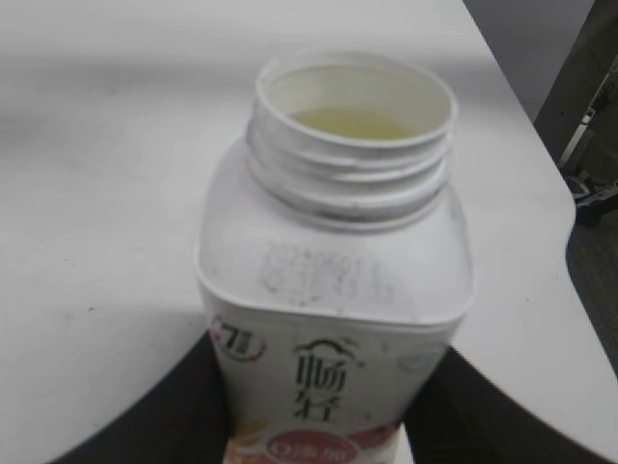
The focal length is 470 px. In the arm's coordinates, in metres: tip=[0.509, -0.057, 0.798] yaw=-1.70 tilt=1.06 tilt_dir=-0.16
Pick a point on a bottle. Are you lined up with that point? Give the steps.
Bottle: pixel (338, 289)
Where the gripper would land if it went straight down: (310, 416)
Offset right in the picture ≈ 0.000 m
Offset up in the picture ≈ -0.008 m (measured parallel to the ground, though from here the point appears above the landing spot)
Picture right, in the arm's axes = (cos(yaw), sin(yaw)) = (cos(-1.70), sin(-1.70)) = (-0.129, -0.992)
Picture up, in the arm's axes = (-sin(yaw), cos(yaw)) = (0.992, -0.129)
Move = offset right * picture right + offset up * picture up = 0.000 * (-0.129, -0.992) + (-0.008) * (0.992, -0.129) = (-0.008, 0.001) m
Target = tip + move = (0.509, -0.057) + (-0.008, 0.001) = (0.501, -0.056) m
Length of the move = sqrt((-0.008)^2 + 0.001^2) = 0.008 m
Lined up (within 0.02 m)? 0.008 < 0.02, so yes
